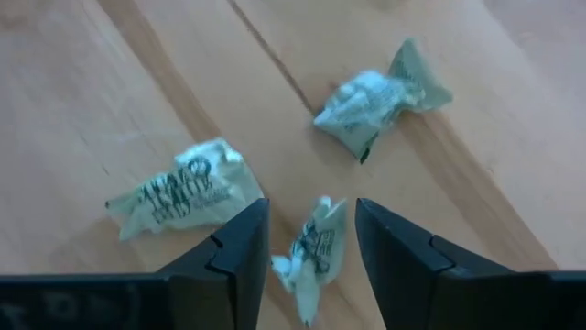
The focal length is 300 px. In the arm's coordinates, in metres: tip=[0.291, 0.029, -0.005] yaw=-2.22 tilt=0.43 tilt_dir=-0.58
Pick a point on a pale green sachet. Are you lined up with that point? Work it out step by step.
Pale green sachet: at (367, 104)
Spot straight below the gripper: (319, 214)
Error right in the picture ≈ 0.017 m
Error up in the picture ≈ 0.040 m
Picture right, in the arm's axes = (cos(yaw), sin(yaw)) = (cos(-2.22), sin(-2.22)) = (-0.605, -0.797)
Picture up, in the arm's axes = (-sin(yaw), cos(yaw)) = (0.797, -0.605)
Move = error right × picture right + error up × picture up = 0.017 × (-0.605, -0.797) + 0.040 × (0.797, -0.605) = (0.022, -0.038) m
Target = tip + move = (0.291, 0.029) + (0.022, -0.038) = (0.313, -0.009) m
Distance to move = √(0.022² + (-0.038)²) = 0.044 m
Lined up (within 0.02 m)? 0.044 ≥ 0.02, so no
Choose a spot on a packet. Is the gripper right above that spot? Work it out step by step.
Packet: at (196, 195)
Spot straight below the gripper: (319, 214)
Error right in the picture ≈ -0.045 m
Error up in the picture ≈ 0.007 m
Picture right, in the arm's axes = (cos(yaw), sin(yaw)) = (cos(-2.22), sin(-2.22)) = (-0.605, -0.797)
Picture up, in the arm's axes = (-sin(yaw), cos(yaw)) = (0.797, -0.605)
Move = error right × picture right + error up × picture up = -0.045 × (-0.605, -0.797) + 0.007 × (0.797, -0.605) = (0.033, 0.032) m
Target = tip + move = (0.291, 0.029) + (0.033, 0.032) = (0.324, 0.061) m
Distance to move = √(0.033² + 0.032²) = 0.046 m
Lined up (within 0.02 m)? 0.046 ≥ 0.02, so no
